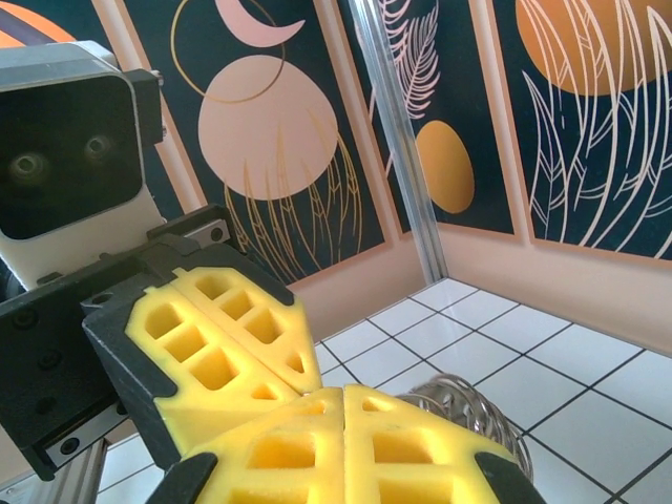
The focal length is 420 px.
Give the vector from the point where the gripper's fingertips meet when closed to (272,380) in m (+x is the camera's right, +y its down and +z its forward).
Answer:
(-0.018, -0.002, 0.015)

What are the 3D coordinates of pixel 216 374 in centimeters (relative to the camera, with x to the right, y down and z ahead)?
(-3.2, 3.2, 11.3)

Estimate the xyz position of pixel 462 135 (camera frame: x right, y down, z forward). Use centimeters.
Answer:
(21.4, -20.3, 69.8)

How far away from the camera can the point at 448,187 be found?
788 mm

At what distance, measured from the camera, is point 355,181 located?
83.1 cm

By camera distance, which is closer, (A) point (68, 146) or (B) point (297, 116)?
(A) point (68, 146)

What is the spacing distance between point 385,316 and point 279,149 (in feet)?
1.23

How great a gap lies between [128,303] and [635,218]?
554 mm

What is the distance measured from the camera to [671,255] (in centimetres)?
46.4

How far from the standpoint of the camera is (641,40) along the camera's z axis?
409mm

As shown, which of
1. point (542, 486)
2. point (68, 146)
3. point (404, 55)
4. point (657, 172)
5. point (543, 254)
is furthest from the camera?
point (404, 55)

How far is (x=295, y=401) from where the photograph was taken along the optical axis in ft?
0.27

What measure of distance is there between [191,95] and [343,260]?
41.3 cm

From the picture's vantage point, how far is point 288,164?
2.546ft

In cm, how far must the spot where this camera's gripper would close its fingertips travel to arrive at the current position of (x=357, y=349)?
64.5

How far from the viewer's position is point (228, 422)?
101 mm

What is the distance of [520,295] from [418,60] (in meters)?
0.45

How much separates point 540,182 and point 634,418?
320 mm

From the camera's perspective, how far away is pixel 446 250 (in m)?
0.88

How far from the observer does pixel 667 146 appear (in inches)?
16.73

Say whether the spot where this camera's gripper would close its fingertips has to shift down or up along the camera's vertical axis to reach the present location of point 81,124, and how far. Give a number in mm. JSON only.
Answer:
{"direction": "up", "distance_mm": 70}

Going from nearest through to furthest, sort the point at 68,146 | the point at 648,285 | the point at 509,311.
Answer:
the point at 68,146 < the point at 648,285 < the point at 509,311

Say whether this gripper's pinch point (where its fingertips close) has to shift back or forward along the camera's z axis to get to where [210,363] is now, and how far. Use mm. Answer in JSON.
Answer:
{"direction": "forward", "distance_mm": 18}

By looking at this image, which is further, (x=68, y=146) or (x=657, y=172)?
(x=657, y=172)

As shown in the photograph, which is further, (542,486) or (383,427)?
(542,486)

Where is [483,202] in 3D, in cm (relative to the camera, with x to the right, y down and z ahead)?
(25.6, -9.4, 71.5)

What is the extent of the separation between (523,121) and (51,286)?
60.0cm
